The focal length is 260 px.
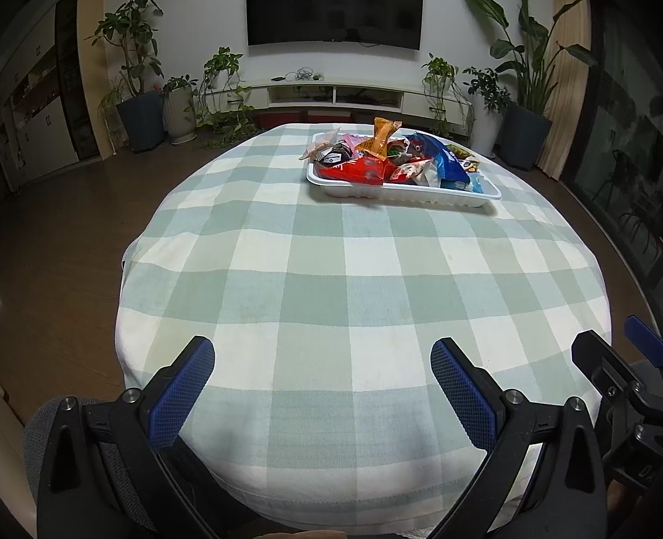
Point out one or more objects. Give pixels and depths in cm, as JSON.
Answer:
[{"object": "white tray", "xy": [415, 196], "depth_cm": 29.1}]

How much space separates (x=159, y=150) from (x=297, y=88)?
127.6cm

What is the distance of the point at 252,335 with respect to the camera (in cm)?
16.8

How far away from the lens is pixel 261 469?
0.357ft

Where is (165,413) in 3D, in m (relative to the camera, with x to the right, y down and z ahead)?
(-0.051, 0.045, 0.060)

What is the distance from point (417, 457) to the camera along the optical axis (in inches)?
4.53

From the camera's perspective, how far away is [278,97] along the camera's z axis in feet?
5.557

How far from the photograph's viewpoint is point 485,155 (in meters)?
1.695

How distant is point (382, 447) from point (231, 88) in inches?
82.51

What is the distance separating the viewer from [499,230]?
26.8 centimetres

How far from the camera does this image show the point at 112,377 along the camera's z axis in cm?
56.5

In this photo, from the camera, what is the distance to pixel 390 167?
0.299m

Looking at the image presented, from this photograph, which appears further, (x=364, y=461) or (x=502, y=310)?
(x=502, y=310)

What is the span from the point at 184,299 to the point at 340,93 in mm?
2000

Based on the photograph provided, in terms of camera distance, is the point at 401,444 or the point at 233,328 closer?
the point at 401,444

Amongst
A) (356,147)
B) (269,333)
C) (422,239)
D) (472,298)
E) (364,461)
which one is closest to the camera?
(364,461)

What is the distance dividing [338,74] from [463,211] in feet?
6.487

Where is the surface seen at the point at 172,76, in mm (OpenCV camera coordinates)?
(-1297, -1594, 1423)
